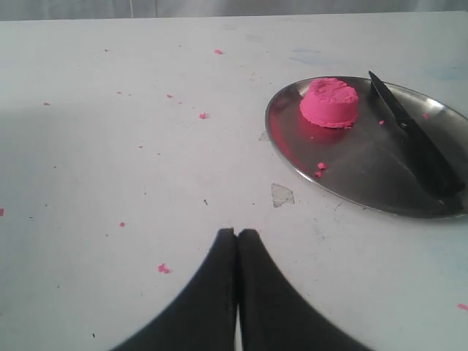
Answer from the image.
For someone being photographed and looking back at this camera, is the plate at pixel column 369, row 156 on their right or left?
left

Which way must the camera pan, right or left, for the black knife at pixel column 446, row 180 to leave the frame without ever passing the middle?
left

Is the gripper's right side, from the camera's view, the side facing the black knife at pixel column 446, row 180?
yes

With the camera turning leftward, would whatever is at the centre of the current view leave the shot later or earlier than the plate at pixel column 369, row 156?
later

